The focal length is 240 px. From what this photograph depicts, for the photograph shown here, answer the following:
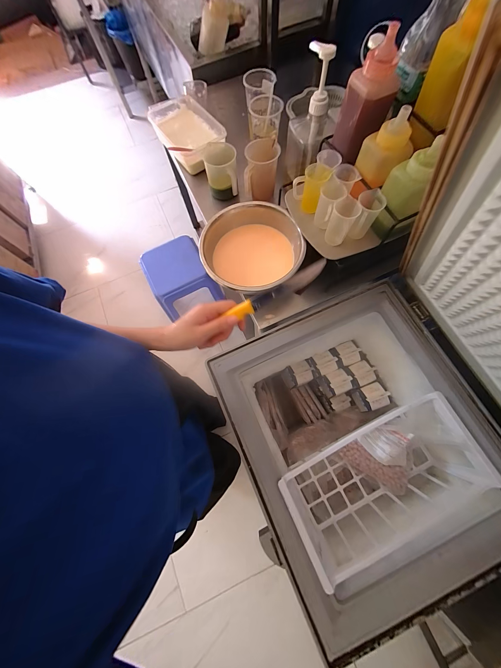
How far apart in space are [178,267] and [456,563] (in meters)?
1.220

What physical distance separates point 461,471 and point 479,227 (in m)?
0.562

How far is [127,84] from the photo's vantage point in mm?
1943

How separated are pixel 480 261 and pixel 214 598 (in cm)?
146.6

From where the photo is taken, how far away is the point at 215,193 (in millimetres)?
724

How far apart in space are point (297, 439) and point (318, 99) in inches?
36.80

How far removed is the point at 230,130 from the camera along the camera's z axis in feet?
2.973

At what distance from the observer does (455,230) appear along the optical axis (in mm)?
324

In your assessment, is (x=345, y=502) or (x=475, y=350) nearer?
(x=475, y=350)

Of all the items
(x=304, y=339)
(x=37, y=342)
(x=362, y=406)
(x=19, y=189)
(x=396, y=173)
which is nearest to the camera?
(x=37, y=342)

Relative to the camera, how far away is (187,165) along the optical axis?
2.490 ft

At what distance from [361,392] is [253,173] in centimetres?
69.7

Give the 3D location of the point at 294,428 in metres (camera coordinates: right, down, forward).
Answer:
(0.168, 0.361, 0.907)

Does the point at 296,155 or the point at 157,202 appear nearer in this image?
the point at 296,155

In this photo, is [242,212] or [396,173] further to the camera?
[242,212]

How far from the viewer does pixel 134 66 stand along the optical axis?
72.57 inches

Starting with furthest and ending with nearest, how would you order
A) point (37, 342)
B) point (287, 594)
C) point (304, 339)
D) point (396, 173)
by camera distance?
1. point (287, 594)
2. point (304, 339)
3. point (396, 173)
4. point (37, 342)

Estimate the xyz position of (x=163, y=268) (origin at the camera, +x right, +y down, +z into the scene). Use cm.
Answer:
(-40.4, -30.1, 110.1)

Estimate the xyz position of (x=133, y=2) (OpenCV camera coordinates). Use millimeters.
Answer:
(-766, -2165, 1557)

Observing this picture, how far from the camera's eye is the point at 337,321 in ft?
2.033

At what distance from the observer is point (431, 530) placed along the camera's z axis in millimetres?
489

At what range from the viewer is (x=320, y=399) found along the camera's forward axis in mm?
858

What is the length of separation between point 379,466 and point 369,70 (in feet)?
2.678
